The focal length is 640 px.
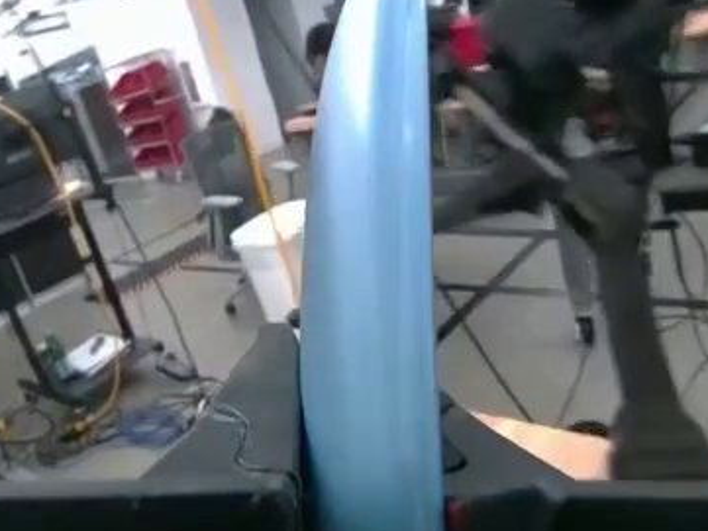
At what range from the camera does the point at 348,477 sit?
0.204 ft

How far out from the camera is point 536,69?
0.367 metres

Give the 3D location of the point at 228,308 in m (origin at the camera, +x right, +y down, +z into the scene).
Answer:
(-0.735, 0.251, 3.641)

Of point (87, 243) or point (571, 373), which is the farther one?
point (87, 243)

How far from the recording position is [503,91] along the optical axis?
379 millimetres

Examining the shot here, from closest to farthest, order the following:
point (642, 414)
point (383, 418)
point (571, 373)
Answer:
point (383, 418) → point (642, 414) → point (571, 373)

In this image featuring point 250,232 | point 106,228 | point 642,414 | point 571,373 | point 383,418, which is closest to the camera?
point 383,418

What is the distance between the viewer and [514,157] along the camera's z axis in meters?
0.370

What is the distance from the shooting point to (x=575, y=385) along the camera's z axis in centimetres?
230.5

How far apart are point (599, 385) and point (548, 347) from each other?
0.937ft

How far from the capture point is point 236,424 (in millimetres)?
68

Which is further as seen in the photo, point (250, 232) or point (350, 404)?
point (250, 232)

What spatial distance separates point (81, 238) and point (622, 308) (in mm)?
2703

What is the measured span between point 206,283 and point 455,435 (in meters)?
4.163

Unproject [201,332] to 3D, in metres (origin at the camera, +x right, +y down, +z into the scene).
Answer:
(-0.848, 0.368, 3.436)

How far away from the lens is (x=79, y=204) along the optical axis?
2.706 meters

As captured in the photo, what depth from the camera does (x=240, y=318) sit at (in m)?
3.486

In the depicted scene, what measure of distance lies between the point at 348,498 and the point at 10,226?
286.8cm

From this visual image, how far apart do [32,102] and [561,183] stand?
2.659 m

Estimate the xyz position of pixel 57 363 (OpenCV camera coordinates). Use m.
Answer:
(-1.422, 0.475, 2.900)

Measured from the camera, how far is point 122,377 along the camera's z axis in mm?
3072

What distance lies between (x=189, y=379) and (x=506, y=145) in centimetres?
277.6

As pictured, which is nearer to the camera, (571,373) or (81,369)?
(571,373)
